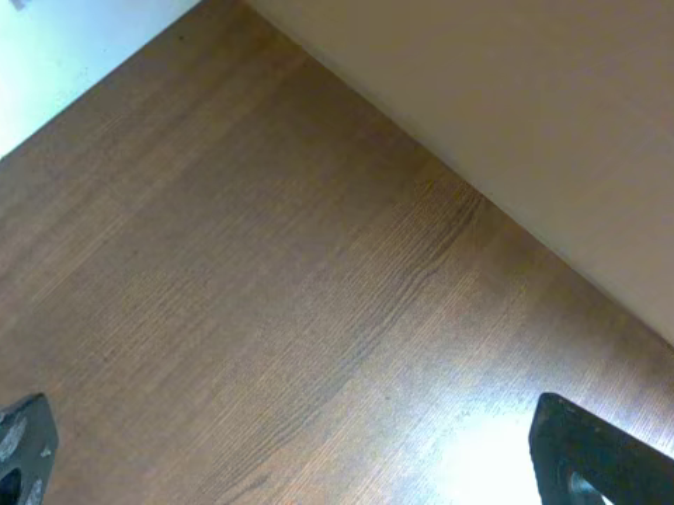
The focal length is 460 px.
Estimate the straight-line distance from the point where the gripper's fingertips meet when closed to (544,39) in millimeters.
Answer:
356

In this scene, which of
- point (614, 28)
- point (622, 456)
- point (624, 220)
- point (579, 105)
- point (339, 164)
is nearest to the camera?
point (622, 456)

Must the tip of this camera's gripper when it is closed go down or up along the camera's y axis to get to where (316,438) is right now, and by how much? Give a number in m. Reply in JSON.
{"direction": "down", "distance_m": 0.140}

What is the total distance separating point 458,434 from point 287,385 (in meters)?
0.172

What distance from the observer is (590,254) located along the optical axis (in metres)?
0.487

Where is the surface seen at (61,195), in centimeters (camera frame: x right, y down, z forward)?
(-28.9, -5.9, 45.1)

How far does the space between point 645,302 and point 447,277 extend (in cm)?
19.6

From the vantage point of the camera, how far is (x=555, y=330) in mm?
495

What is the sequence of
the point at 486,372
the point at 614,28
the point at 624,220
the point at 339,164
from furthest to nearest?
the point at 339,164 > the point at 486,372 > the point at 624,220 > the point at 614,28

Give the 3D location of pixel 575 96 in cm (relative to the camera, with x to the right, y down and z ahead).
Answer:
(18.3, -12.1, 36.5)

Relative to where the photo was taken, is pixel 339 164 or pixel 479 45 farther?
pixel 339 164

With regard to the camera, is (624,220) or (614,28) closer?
(614,28)

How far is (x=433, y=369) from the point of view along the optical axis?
1.519 ft

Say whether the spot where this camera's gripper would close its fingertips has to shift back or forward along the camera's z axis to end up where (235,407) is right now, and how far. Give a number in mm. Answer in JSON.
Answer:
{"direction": "forward", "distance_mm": 329}

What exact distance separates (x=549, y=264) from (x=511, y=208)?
74 mm

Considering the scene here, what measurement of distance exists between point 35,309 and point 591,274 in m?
0.571

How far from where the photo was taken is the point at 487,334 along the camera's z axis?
0.482 meters

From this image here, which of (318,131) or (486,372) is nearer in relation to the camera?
(486,372)

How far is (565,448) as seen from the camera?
82mm

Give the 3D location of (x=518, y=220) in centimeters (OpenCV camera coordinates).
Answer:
(19.9, -3.5, 52.0)

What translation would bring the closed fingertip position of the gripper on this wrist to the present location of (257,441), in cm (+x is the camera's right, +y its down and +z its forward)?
(-6.6, 14.1, 32.4)

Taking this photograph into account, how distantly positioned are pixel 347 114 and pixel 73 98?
309mm

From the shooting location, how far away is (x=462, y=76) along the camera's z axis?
0.424 metres

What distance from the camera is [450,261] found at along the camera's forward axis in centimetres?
49.8

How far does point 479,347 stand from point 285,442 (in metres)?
0.216

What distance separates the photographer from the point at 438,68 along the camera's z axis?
43.5 cm

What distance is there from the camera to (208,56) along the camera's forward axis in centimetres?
52.5
